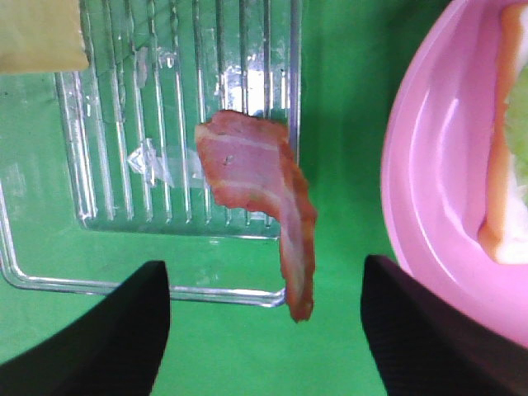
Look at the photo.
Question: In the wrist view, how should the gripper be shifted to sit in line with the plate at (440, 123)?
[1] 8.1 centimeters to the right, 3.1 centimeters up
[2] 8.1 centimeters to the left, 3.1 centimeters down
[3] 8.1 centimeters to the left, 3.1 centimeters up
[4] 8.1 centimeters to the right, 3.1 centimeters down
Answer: [1] 8.1 centimeters to the right, 3.1 centimeters up

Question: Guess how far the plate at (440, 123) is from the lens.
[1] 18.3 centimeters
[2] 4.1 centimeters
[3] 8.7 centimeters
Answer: [1] 18.3 centimeters

